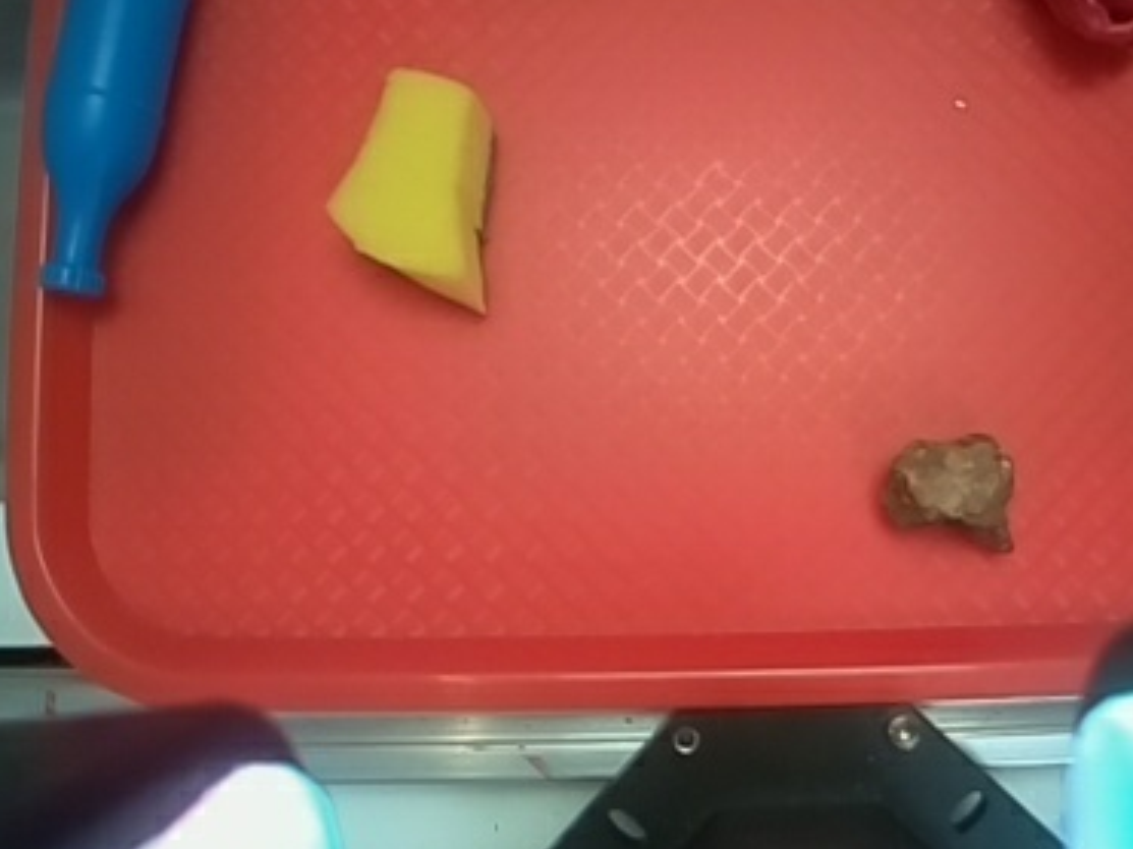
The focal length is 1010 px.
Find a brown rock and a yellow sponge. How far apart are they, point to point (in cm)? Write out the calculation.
Brown rock: at (951, 487), depth: about 27.3 cm
Yellow sponge: at (416, 187), depth: about 26.8 cm
Difference in the image plane: about 16.4 cm
Depth difference = 27.3 - 26.8 = 0.5 cm
Total distance = sqrt(difference in the image plane^2 + depth difference^2) = sqrt(16.4^2 + 0.5^2) = 16.4 cm
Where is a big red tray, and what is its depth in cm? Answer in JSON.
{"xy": [710, 600], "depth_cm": 28.8}
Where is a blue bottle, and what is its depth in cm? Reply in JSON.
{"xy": [105, 96], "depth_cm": 27.2}
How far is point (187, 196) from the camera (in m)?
0.294
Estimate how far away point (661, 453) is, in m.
0.292
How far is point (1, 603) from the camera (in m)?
0.283
